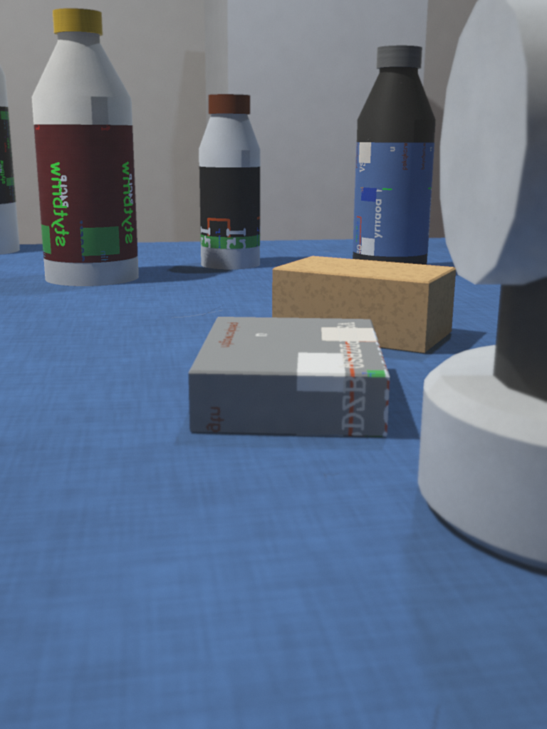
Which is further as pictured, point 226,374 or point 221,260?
point 221,260

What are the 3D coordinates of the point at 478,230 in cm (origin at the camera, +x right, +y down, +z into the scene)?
(4.7, -3.1, 18.4)

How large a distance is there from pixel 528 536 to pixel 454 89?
0.366 ft

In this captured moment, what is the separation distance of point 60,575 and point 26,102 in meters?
2.941

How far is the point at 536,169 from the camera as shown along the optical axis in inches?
6.15

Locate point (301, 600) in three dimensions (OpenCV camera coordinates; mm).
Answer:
(6, 50, 168)

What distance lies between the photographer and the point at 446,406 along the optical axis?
192 millimetres

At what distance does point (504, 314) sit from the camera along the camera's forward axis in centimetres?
19.8

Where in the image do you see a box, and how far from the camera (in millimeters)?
[290,378], 255 millimeters

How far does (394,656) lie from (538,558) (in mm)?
46

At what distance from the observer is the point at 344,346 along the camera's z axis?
0.940ft

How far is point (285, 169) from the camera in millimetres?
1981

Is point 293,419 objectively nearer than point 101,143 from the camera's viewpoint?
Yes

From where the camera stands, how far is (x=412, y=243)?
0.545 m

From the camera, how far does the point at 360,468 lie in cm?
23.6

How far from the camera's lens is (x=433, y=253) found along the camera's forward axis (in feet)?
2.197

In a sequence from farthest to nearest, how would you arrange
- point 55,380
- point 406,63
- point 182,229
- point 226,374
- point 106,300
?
point 182,229 → point 406,63 → point 106,300 → point 55,380 → point 226,374

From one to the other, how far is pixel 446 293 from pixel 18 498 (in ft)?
0.766
